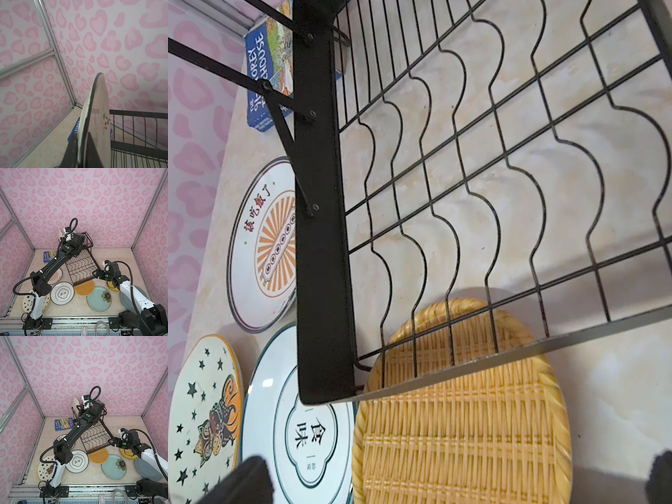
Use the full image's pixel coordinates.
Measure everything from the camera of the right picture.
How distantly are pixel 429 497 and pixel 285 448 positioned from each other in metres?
0.221

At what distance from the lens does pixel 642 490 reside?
0.192 meters

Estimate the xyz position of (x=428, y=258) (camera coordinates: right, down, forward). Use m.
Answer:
(0.008, 0.005, 0.322)

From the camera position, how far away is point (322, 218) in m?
0.354

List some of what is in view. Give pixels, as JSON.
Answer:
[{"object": "orange woven plate", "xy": [463, 375]}]

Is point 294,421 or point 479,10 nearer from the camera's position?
point 479,10

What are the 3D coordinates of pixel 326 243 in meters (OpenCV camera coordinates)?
(-0.081, -0.007, 0.352)

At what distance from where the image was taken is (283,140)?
350 millimetres

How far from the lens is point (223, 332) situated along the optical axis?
57.6 centimetres

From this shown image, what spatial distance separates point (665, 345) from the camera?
195 millimetres

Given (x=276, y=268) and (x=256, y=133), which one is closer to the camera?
(x=276, y=268)

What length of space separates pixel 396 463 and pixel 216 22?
2.567 ft

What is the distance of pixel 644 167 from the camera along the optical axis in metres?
0.214

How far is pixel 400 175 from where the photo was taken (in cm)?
34.6

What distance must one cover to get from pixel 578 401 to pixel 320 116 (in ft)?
1.058

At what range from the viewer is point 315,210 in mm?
352

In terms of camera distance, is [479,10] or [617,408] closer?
[617,408]

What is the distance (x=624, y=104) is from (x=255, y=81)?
0.278 m
